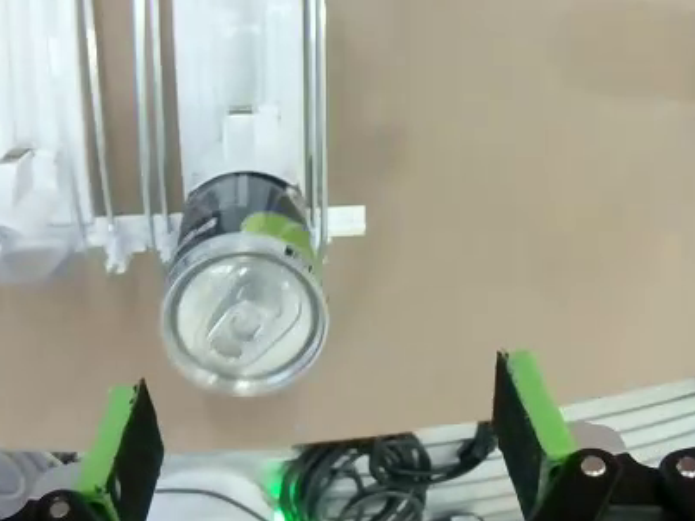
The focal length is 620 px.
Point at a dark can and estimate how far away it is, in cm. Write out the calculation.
Pixel: (244, 313)
Edges: (166, 283), (319, 283)
Size in pixels = 319 - 166 = 153 px
Real size: about 4.9 cm
Distance from the camera = focal length * real size / size in pixels = 620 * 4.9 / 153 = 19.9 cm
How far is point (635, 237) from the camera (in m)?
0.372
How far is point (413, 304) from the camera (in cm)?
37.0
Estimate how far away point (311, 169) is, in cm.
33.4
